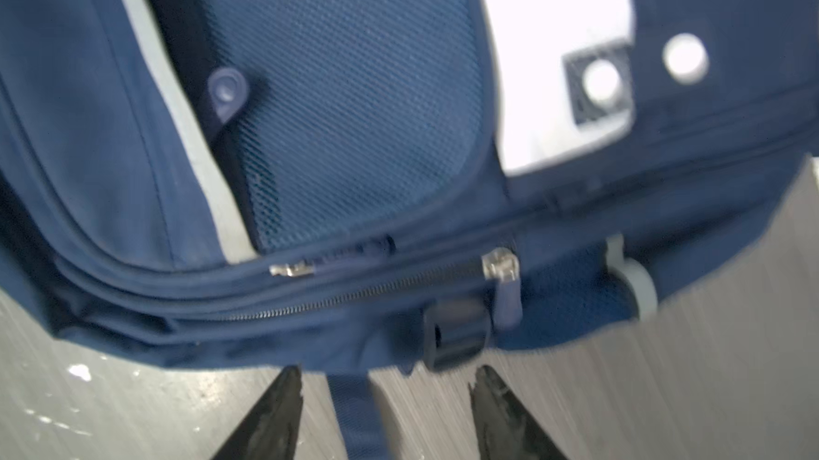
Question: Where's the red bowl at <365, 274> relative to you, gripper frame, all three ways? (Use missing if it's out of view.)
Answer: missing

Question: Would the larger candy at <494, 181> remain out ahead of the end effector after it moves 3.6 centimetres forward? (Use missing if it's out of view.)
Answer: missing

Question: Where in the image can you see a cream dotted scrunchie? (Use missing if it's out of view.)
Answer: missing

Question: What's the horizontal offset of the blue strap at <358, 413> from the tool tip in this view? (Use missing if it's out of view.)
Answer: Left by 1.9 centimetres.

